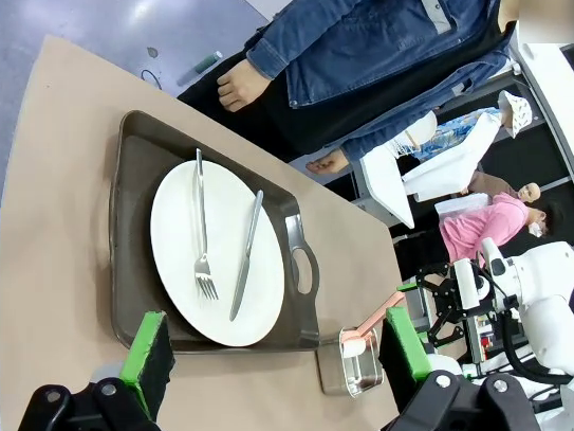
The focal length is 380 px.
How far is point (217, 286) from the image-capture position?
0.479m

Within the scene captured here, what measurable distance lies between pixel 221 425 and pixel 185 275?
0.187 m

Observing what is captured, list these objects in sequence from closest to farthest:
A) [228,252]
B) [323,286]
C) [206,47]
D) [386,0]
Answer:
[228,252] < [386,0] < [323,286] < [206,47]

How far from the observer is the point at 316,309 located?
2.277ft

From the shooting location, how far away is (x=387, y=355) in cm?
13.0

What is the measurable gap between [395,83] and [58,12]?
1707mm

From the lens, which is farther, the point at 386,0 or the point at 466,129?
the point at 466,129

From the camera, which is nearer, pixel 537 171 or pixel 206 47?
pixel 206 47

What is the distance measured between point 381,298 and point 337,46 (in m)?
0.654

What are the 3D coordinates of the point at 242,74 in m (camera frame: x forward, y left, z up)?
(0.672, 0.080, 0.258)

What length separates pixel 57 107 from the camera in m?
0.363

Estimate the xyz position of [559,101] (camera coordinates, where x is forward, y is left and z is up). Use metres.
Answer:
(3.593, -3.236, 1.332)

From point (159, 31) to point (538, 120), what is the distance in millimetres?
4251

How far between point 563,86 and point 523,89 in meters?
0.563

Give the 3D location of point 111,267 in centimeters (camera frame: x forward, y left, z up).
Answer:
(34.9, 17.2, -5.1)

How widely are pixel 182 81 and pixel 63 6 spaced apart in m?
0.851

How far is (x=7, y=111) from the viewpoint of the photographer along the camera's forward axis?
1170 millimetres

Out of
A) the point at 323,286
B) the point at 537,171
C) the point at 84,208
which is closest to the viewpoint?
the point at 84,208

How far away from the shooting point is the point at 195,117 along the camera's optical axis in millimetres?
570

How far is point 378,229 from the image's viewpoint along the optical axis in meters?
1.181

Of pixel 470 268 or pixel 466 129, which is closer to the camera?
pixel 470 268

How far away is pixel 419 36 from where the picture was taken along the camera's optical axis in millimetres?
620

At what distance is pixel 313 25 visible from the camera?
616mm
